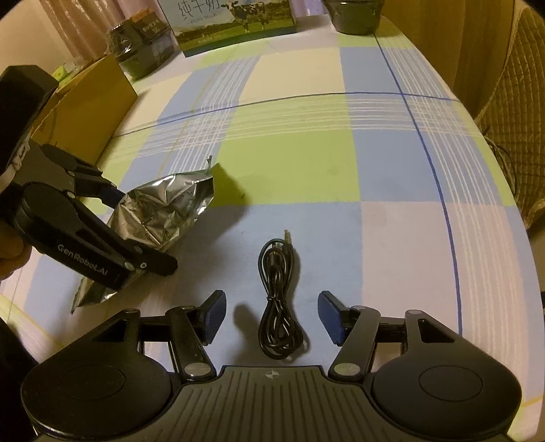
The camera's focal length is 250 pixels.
* **viewer distance to the point at (x=118, y=193):** 8.1 inches
* **the point at (x=171, y=192) range from camera:** 7.6 inches
* **the point at (x=438, y=303) distance from viewpoint:** 5.9 inches
* **closest between the point at (x=99, y=141) and the point at (x=64, y=339):** the point at (x=64, y=339)
* **deeper object, the point at (x=250, y=393) vs the point at (x=435, y=117):** the point at (x=435, y=117)
